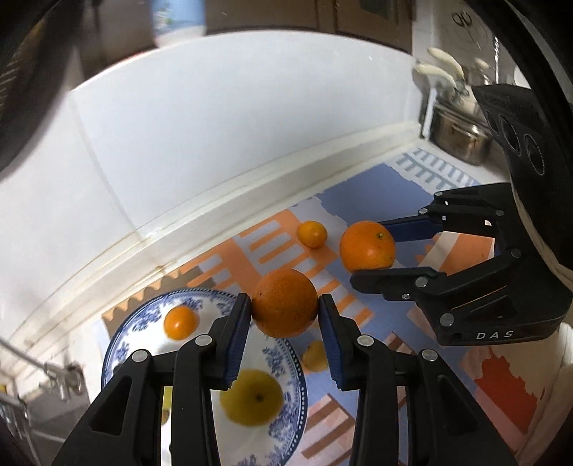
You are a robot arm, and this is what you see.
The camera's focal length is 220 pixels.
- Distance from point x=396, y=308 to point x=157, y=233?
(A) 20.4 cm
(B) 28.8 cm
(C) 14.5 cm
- B
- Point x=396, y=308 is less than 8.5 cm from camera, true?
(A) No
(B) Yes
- A
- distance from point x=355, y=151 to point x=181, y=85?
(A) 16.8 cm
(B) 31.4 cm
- B
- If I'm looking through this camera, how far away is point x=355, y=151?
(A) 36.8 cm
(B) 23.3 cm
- A
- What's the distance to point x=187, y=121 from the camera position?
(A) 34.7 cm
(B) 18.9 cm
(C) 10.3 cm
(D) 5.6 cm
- B
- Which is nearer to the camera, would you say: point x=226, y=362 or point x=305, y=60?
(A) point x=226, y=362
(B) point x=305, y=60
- A
